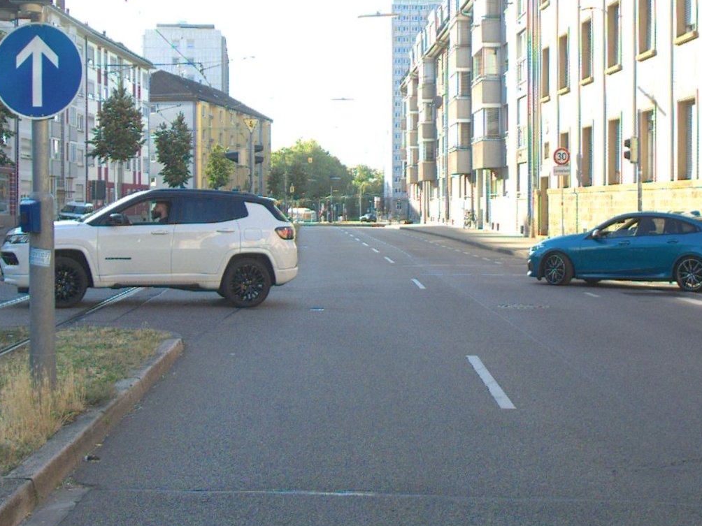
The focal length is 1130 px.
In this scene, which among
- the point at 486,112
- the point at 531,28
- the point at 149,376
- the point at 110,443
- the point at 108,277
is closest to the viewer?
the point at 110,443

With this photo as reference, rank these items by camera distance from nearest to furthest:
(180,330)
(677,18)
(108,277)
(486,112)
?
(180,330), (108,277), (677,18), (486,112)

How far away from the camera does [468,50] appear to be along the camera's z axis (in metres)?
62.9

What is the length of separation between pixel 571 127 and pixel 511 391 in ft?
103

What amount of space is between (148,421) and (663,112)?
24.2 m

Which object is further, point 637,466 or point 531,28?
point 531,28

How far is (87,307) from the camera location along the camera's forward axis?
52.4ft

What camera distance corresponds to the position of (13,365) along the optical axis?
10.0 meters

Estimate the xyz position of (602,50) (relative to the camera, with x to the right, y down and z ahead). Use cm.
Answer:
(792, -640, 3544)

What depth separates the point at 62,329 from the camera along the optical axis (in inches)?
514

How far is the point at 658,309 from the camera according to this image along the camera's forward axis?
1669 centimetres

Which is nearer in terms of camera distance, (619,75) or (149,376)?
(149,376)

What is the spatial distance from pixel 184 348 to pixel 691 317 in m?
7.47

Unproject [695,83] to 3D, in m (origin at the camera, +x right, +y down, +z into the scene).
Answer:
(8.40, -4.17, 27.44)

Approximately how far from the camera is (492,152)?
5363cm

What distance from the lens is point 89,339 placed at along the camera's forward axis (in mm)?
11699

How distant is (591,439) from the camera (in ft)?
25.0

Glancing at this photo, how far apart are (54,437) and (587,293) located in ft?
47.0

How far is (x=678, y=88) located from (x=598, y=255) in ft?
29.2

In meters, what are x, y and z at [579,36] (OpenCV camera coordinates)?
(7.84, -7.39, 38.46)

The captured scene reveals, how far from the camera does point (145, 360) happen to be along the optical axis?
32.5ft

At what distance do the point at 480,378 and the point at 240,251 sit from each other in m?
7.02

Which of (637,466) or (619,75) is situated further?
(619,75)
